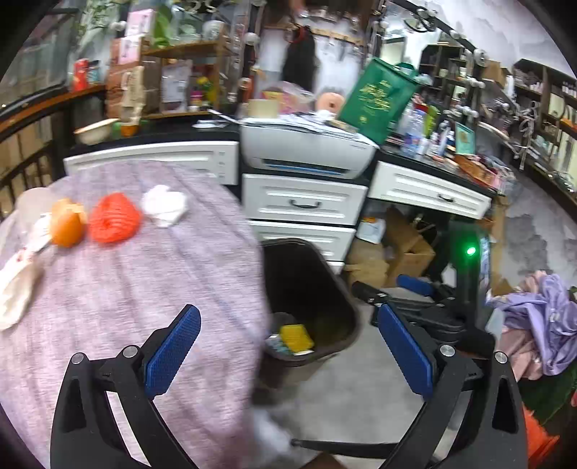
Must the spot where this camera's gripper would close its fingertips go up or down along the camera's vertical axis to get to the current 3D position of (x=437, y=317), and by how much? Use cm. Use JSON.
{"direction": "down", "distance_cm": 2.5}

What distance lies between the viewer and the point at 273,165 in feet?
2.18

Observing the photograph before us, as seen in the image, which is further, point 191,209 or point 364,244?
point 364,244

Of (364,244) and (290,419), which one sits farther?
(364,244)

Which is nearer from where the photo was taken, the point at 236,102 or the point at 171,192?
the point at 171,192

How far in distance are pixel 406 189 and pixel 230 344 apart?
832 millimetres

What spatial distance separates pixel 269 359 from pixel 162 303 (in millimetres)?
211

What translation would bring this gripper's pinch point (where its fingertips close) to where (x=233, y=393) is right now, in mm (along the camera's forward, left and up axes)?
(6, 42, -81)

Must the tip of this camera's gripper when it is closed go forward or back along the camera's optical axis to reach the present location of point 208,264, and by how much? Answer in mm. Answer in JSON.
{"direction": "forward", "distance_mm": 105}

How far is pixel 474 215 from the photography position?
0.86 meters

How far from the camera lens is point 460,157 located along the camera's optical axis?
85.3 cm

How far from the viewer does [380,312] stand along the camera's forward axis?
10.6 cm

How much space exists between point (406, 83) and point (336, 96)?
350mm

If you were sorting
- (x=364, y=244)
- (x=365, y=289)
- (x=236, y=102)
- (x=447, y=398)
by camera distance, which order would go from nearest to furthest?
(x=447, y=398), (x=365, y=289), (x=236, y=102), (x=364, y=244)

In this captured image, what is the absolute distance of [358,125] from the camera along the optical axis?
0.70 metres

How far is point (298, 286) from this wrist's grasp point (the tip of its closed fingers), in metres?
0.51

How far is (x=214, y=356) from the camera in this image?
15.8cm

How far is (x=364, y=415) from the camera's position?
0.64 metres

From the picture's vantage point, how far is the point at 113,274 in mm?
197

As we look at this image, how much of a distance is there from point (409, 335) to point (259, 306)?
0.505 ft

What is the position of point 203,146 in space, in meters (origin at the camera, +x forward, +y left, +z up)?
(0.596, 0.262, 0.292)

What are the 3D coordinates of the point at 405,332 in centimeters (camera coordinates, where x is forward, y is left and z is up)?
(7.8, -4.9, -3.8)

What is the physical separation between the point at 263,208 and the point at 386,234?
0.75 metres

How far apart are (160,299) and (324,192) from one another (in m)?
0.65

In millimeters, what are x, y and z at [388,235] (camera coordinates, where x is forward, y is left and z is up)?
(1148, -551, 36)

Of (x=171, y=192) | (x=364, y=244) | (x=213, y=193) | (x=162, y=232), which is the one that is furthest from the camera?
(x=364, y=244)

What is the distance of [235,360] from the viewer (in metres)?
0.16
